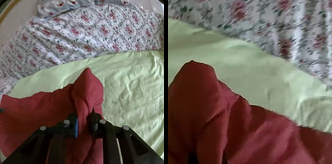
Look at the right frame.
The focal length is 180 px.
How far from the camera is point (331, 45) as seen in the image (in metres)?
0.443

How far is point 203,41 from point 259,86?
0.139 metres

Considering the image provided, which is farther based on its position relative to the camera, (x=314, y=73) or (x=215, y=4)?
(x=314, y=73)

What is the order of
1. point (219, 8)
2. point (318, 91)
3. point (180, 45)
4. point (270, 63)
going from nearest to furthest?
point (180, 45) < point (219, 8) < point (270, 63) < point (318, 91)

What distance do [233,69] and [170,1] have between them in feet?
0.624

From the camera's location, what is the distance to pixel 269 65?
15.65 inches

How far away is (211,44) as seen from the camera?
1.080 feet

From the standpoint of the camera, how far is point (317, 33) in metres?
0.414

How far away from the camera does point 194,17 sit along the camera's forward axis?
1.150ft

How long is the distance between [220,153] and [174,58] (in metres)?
0.229

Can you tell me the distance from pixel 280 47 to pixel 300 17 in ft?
0.298

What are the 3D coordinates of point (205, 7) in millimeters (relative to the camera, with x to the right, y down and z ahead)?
(-82, -156, 338)

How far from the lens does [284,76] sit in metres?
0.412

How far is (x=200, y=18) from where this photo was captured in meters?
0.355

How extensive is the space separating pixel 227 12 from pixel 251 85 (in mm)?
158

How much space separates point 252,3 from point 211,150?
329 mm

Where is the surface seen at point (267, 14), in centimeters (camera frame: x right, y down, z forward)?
(4.4, -14.5, 36.9)

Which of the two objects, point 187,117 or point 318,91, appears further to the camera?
point 318,91

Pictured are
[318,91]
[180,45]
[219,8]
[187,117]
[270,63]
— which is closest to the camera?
[187,117]

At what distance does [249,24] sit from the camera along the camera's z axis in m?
0.380

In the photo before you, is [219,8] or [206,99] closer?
[206,99]

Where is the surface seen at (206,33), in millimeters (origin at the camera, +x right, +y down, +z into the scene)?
(-84, -100, 351)

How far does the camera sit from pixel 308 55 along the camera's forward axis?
1.509 feet
